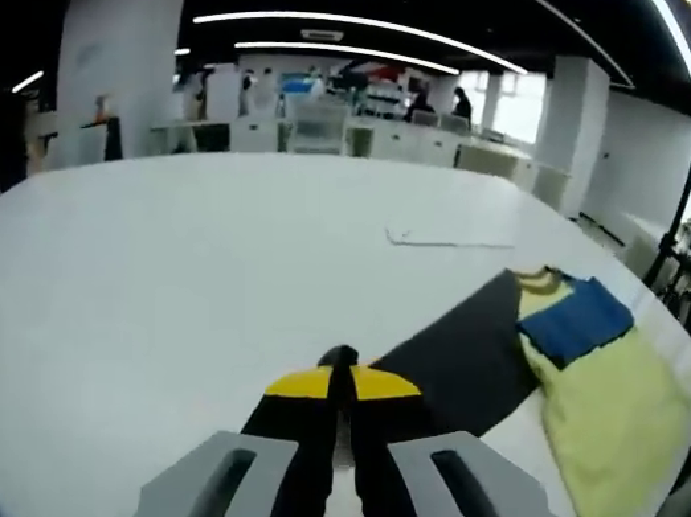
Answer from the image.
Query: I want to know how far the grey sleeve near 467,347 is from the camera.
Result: The grey sleeve near 467,347 sits about 273mm away.
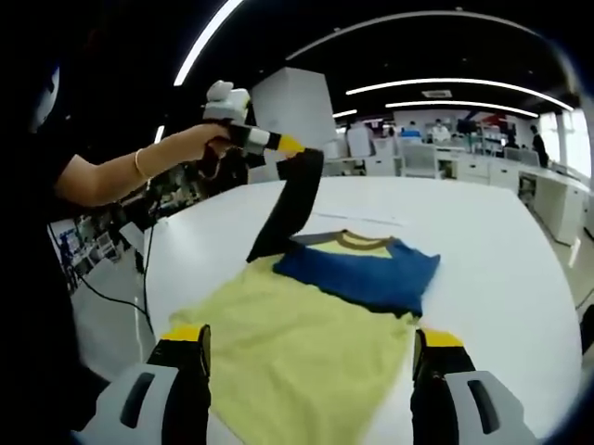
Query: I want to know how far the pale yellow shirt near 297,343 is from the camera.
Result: The pale yellow shirt near 297,343 sits about 223mm away.
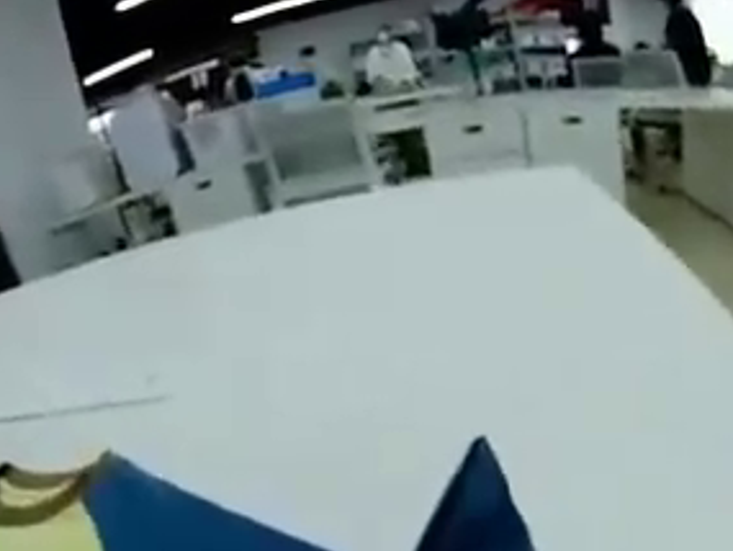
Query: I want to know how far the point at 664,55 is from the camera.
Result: The point at 664,55 sits about 3010mm away.
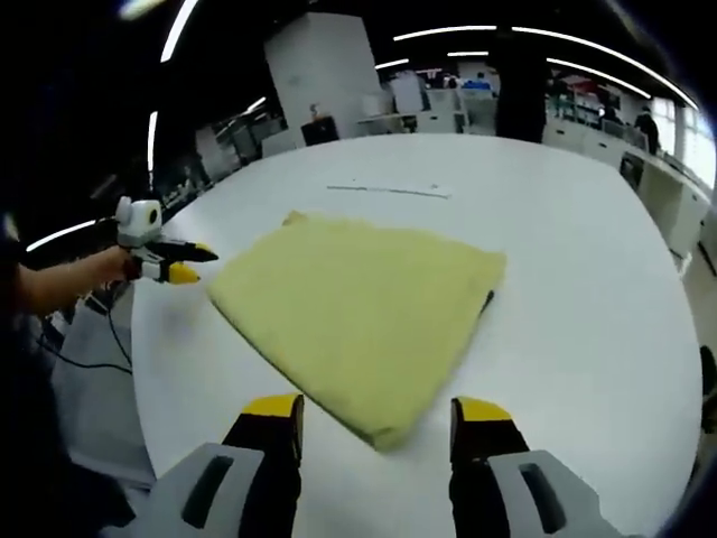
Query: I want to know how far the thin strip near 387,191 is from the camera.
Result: The thin strip near 387,191 sits about 424mm away.
